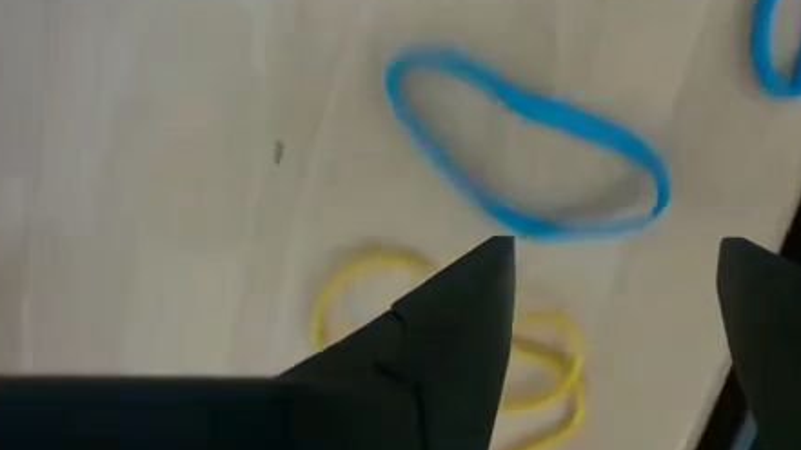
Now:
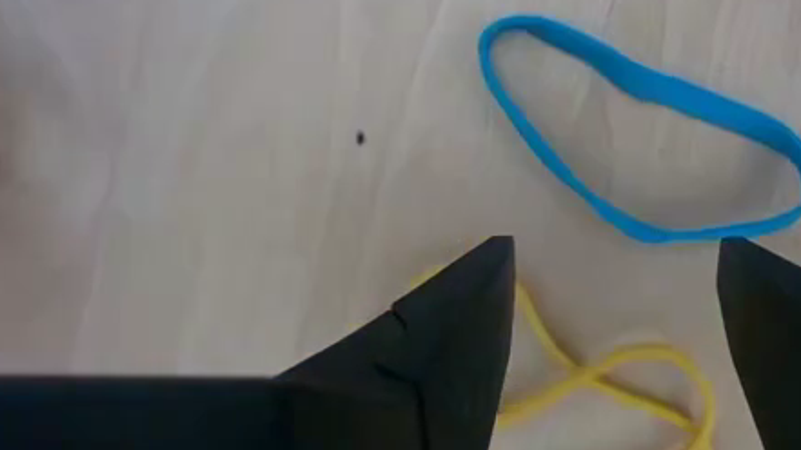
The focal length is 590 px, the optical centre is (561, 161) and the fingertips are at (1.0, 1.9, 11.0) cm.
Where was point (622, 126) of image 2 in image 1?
[512, 138]
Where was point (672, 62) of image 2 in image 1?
[560, 87]
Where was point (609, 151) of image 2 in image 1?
[501, 159]
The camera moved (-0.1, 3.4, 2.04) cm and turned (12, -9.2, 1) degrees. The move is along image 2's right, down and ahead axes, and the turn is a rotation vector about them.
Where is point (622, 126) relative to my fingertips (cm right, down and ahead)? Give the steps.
Match in image 1: (512, 138)
Lens distortion: small
Corrected for the turn = (512, 138) rotated by (-12, 9.2, -1) degrees = (608, 263)
Parallax in y = 263 - 126 = 137 px
Pixels from centre = 263 - 161 = 102 px
Depth = (focal length · move down - pixels from centre · move ahead) / parallax = (590 · 3.4 - 102 · 2.04) / 137 = (2006 - 208.08) / 137 = 1797.92 / 137 = 13.1 cm
Right of the camera = (x - centre x) · depth / focal length = (622 - 561) · 13.1 / 590 = 1.4 cm
Down from the camera = (y - centre y) · depth / focal length = (126 - 161) · 13.1 / 590 = -0.8 cm
From the fingertips = (right, down, depth) - fingertips = (1.4, -0.8, 13.1) - (1.0, 1.9, 11.0) = (0.4, -2.7, 2.1) cm
If I closed now, would that point be between the fingertips? no
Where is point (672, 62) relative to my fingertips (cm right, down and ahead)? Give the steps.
Match in image 1: (560, 87)
Lens distortion: small
Corrected for the turn = (560, 87) rotated by (-12, 9.2, -1) degrees = (655, 210)
Parallax in y = 210 - 62 = 148 px
Pixels from centre = 210 - 161 = 49 px
Depth = (focal length · move down - pixels from centre · move ahead) / parallax = (590 · 3.4 - 49 · 2.04) / 148 = (2006 - 99.96) / 148 = 1906.04 / 148 = 12.9 cm
Right of the camera = (x - centre x) · depth / focal length = (672 - 561) · 12.9 / 590 = 2.4 cm
Down from the camera = (y - centre y) · depth / focal length = (62 - 161) · 12.9 / 590 = -2.2 cm
From the fingertips = (right, down, depth) - fingertips = (2.4, -2.2, 12.9) - (1.0, 1.9, 11.0) = (1.4, -4.1, 1.9) cm
If I closed now, would that point be between the fingertips? no
